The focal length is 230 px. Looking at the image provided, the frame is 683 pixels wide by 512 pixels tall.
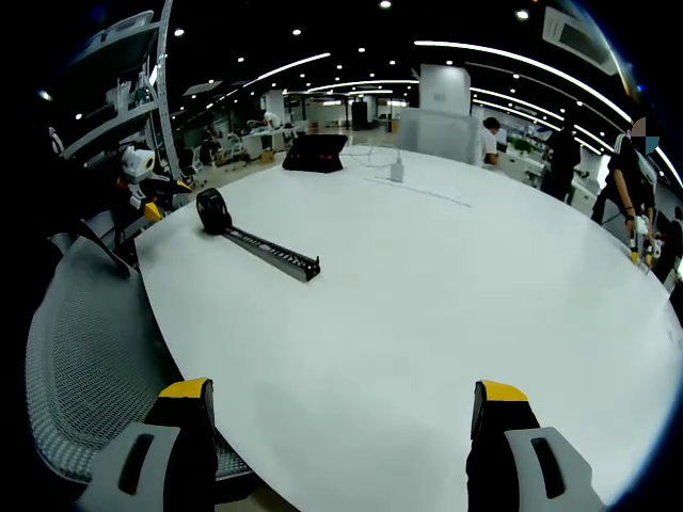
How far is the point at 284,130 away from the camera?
12.622 feet

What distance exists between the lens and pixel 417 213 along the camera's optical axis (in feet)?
1.299

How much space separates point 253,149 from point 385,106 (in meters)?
3.372

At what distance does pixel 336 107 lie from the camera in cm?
473.4

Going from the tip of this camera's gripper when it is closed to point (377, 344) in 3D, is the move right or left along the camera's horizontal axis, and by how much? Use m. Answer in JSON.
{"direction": "right", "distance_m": 0.026}

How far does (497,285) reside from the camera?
24.9 centimetres

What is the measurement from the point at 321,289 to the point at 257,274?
94 mm

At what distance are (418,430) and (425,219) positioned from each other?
339 millimetres

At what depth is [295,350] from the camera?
0.199 meters

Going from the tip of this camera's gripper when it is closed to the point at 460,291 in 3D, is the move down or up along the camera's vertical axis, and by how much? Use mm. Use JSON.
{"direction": "up", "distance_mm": 38}

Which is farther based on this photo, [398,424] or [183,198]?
[183,198]

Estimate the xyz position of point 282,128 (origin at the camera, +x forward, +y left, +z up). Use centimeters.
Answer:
(404.5, 133.9, 308.6)

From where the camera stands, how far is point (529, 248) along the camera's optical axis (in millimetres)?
313

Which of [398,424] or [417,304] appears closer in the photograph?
[398,424]

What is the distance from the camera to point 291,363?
0.618ft

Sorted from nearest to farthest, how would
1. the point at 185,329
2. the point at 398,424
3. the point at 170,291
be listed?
the point at 398,424 < the point at 185,329 < the point at 170,291

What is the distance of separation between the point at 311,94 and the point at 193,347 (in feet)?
21.181

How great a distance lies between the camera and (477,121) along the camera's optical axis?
80.8 cm

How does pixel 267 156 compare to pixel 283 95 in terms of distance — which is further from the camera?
pixel 283 95

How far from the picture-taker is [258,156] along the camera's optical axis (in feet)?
13.086

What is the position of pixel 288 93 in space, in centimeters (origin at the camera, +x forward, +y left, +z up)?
(443.0, 145.7, 466.6)

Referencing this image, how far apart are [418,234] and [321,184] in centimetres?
30.5

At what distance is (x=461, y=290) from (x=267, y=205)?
0.402 m

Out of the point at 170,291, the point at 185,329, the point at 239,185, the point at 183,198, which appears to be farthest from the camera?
the point at 183,198

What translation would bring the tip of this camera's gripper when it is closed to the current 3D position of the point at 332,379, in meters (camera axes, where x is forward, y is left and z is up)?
(0.051, 0.014, -0.029)

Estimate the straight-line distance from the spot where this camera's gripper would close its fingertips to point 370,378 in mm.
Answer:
60

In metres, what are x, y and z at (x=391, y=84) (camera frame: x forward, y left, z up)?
(4.119, -1.162, 4.654)
